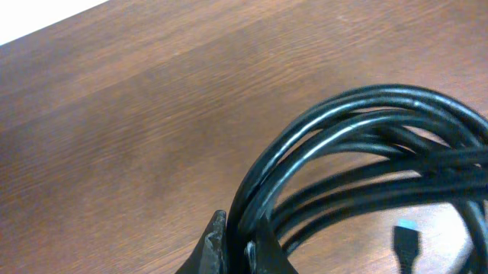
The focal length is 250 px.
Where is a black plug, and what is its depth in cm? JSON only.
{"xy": [406, 234], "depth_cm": 27.0}
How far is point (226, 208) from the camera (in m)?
0.29
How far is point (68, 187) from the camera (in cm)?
31.9
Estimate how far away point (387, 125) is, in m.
0.10
